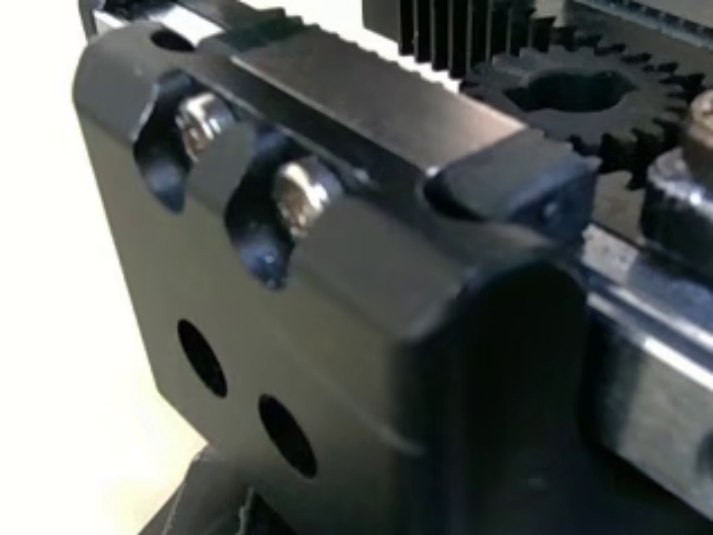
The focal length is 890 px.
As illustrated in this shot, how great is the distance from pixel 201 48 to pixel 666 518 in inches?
1.84

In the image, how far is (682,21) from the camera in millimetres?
72

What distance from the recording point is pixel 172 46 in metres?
0.070

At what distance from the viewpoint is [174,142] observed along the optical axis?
0.064 metres

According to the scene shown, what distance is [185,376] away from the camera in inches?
2.70

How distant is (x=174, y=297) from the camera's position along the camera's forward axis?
0.214 feet

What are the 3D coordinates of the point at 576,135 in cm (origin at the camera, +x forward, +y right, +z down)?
(6.3, 1.6, -0.9)

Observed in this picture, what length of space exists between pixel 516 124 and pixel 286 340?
0.77 inches

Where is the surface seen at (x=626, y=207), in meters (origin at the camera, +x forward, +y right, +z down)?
(0.058, 0.018, -0.004)

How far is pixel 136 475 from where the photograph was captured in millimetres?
115

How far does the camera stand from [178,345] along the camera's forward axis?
67mm

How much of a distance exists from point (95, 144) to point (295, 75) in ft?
0.052

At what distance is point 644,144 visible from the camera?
0.061 m

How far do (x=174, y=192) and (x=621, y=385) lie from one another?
0.032 meters

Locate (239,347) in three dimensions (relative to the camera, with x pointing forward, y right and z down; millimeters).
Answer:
(60, -8, 5)

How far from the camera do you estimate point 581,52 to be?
71mm
